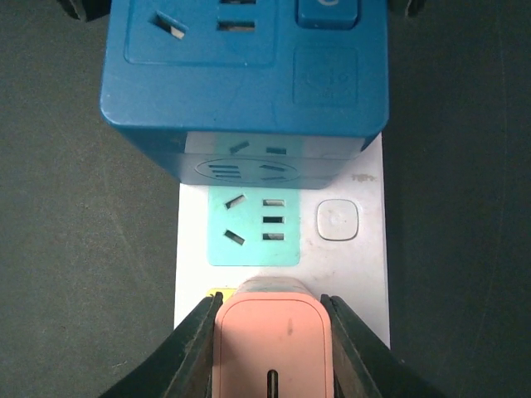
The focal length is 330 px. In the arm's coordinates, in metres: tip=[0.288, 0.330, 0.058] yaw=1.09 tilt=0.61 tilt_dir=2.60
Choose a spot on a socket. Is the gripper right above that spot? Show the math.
Socket: pixel (253, 221)
Spot straight below the gripper: (271, 312)
Error right in the image ≈ -0.005 m
Error up in the image ≈ 0.029 m
Image right, in the arm's axes = (cos(yaw), sin(yaw)) = (cos(1.09), sin(1.09)) = (0.462, 0.887)
Image up, in the arm's axes = (-sin(yaw), cos(yaw)) = (-0.887, 0.462)
Move = error right × image right + error up × image up = -0.005 × (0.462, 0.887) + 0.029 × (-0.887, 0.462) = (-0.028, 0.009) m
Target = tip + move = (0.288, 0.330) + (-0.028, 0.009) = (0.260, 0.339) m
Distance to move = √((-0.028)² + 0.009²) = 0.029 m
Lined up (within 0.02 m)? 0.029 ≥ 0.02, so no
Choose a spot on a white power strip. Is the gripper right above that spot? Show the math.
White power strip: pixel (347, 269)
Spot straight below the gripper: (271, 312)
Error right in the image ≈ 0.029 m
Error up in the image ≈ 0.012 m
Image right, in the arm's axes = (cos(yaw), sin(yaw)) = (cos(1.09), sin(1.09)) = (0.462, 0.887)
Image up, in the arm's axes = (-sin(yaw), cos(yaw)) = (-0.887, 0.462)
Move = error right × image right + error up × image up = 0.029 × (0.462, 0.887) + 0.012 × (-0.887, 0.462) = (0.003, 0.031) m
Target = tip + move = (0.288, 0.330) + (0.003, 0.031) = (0.291, 0.361) m
Distance to move = √(0.003² + 0.031²) = 0.031 m
Lined up (within 0.02 m)? 0.031 ≥ 0.02, so no
